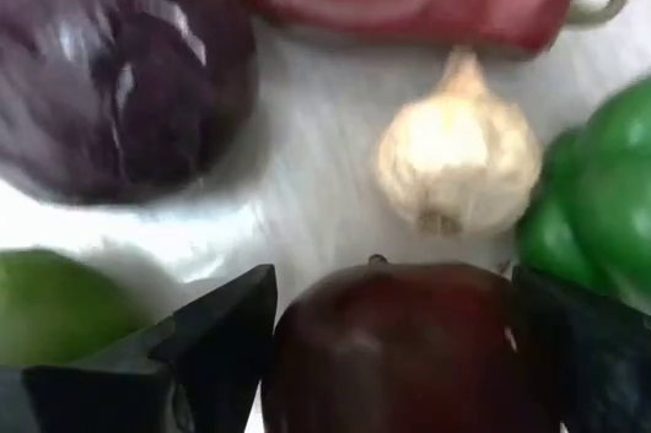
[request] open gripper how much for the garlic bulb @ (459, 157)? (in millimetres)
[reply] Approximately 40mm
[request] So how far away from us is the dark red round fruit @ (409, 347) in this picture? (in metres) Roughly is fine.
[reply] Approximately 0.07m
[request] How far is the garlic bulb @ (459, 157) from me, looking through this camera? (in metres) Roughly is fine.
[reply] Approximately 0.09m
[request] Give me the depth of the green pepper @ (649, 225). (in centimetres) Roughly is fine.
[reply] Approximately 9cm
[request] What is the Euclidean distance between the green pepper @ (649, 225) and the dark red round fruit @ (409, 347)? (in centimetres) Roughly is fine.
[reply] Approximately 6cm
